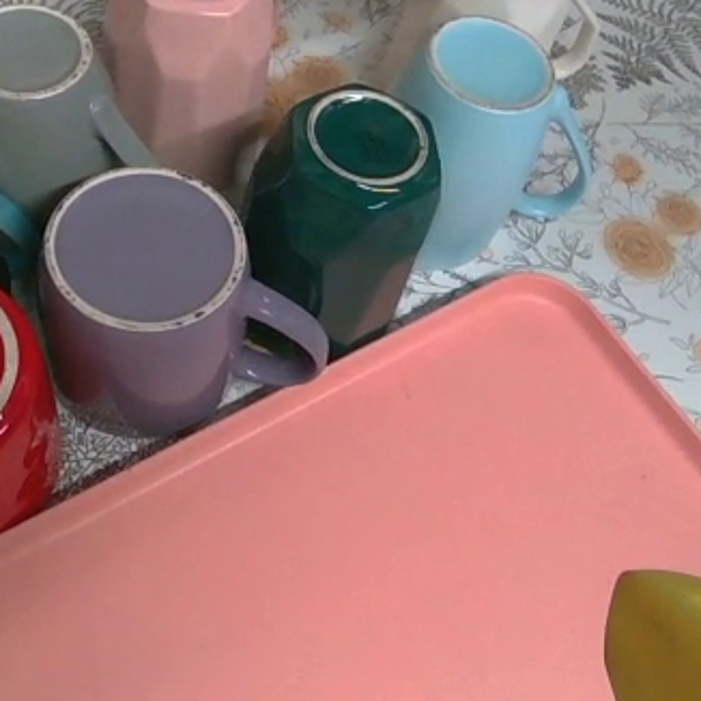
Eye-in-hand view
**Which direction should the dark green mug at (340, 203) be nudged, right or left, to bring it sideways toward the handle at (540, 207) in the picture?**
Right

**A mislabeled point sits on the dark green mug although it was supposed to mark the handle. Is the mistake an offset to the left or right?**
Left

